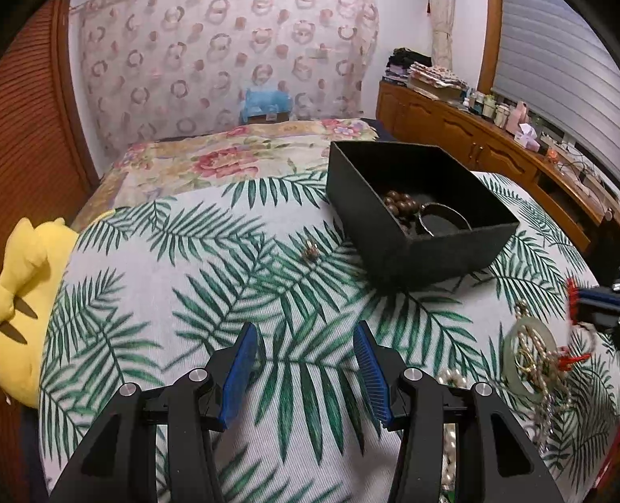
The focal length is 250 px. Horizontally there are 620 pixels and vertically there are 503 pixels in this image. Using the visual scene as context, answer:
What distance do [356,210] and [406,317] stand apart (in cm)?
8.4

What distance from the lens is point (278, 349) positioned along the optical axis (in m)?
0.135

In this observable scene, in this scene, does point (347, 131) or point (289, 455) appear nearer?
point (289, 455)

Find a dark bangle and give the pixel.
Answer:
(446,214)

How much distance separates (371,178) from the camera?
233 mm

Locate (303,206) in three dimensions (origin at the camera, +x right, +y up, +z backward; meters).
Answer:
(-0.006, 0.042, -0.229)

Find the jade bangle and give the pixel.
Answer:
(512, 361)

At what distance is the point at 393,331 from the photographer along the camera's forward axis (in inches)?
5.76

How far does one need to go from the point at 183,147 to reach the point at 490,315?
1.291 m

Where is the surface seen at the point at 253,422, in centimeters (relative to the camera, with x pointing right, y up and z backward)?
(-2.9, -8.9, -10.5)

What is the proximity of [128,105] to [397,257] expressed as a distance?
213.7 centimetres

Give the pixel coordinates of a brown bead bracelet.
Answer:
(399, 203)

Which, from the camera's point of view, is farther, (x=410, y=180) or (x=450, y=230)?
(x=410, y=180)

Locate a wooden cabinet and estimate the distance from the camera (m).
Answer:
[487,140], 1.012 m

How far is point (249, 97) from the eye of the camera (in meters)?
1.602

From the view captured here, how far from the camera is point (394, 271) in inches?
5.55

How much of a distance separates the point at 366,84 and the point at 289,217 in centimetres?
215.0

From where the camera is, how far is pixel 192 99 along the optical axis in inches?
57.14

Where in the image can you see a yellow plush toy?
(20, 297)

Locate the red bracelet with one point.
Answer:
[571,292]

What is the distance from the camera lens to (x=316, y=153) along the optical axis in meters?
0.983

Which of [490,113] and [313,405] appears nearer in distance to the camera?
[313,405]

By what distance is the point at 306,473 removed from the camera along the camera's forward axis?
8.6cm
